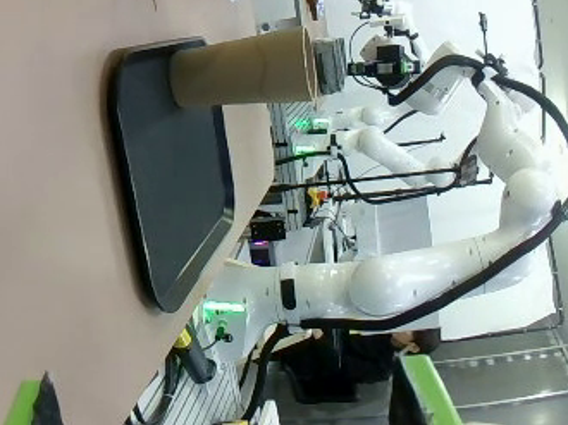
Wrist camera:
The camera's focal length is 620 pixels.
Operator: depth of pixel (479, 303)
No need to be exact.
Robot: It's roughly 404 centimeters from the lens.
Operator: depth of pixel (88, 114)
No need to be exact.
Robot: It's roughly 49 centimeters from the lens.
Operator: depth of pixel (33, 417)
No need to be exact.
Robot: It's roughly 11 centimeters from the lens.
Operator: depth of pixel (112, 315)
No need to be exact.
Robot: It's roughly 51 centimeters from the lens.
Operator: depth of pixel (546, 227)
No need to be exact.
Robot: It's roughly 108 centimeters from the lens.
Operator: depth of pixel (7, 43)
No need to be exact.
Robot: It's roughly 38 centimeters from the lens.
